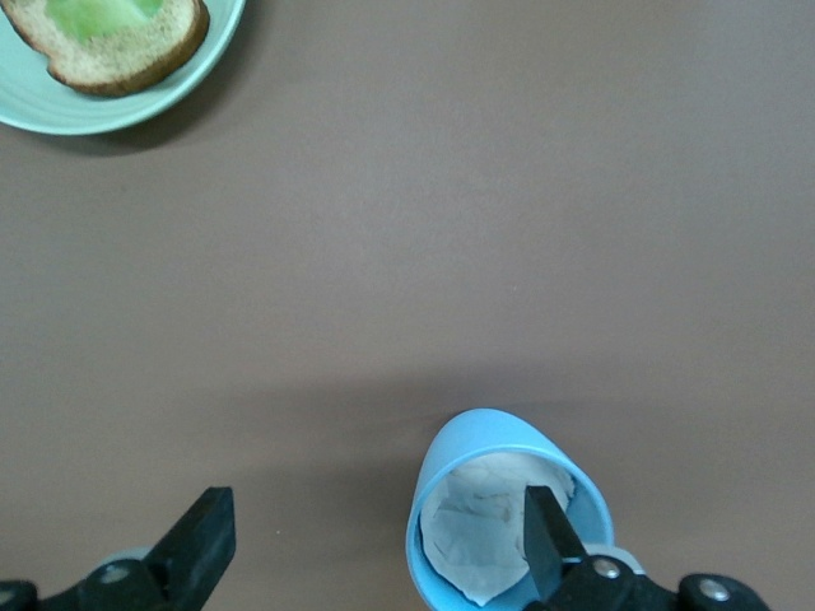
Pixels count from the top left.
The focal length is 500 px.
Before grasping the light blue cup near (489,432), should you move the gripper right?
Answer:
yep
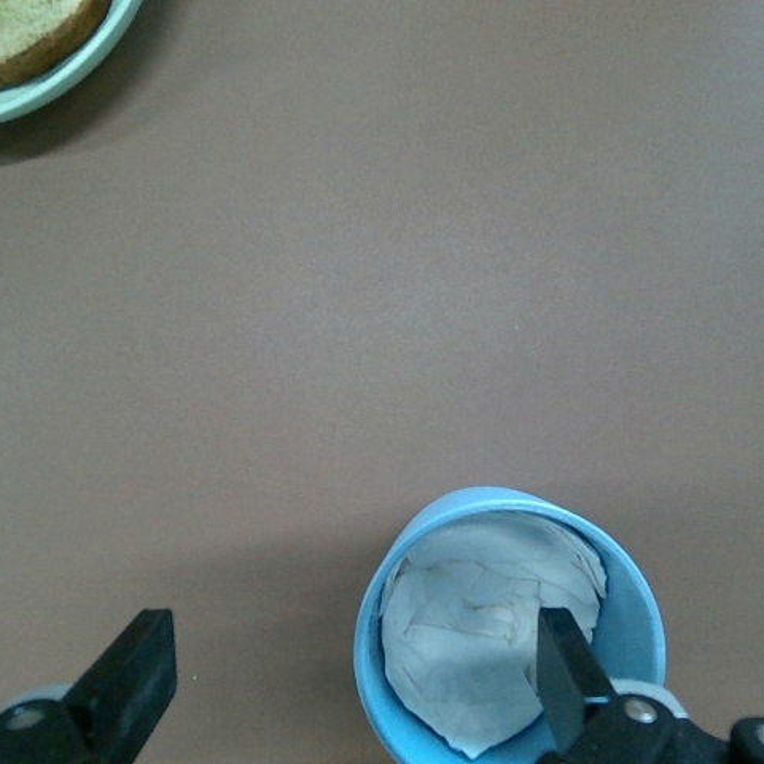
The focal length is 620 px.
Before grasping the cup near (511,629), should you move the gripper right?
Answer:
yep
